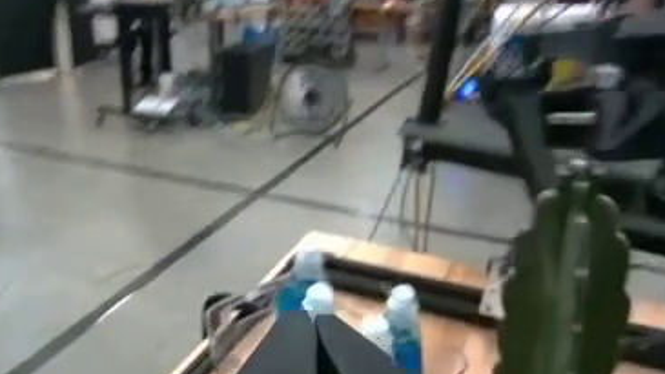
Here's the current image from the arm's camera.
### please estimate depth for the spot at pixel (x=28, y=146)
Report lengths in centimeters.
319.4

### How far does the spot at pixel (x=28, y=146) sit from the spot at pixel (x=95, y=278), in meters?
1.460

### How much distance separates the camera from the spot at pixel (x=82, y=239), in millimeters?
2366

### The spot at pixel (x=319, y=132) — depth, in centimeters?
342.9

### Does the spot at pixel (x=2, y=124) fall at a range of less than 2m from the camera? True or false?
false

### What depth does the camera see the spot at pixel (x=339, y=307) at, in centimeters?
71.3

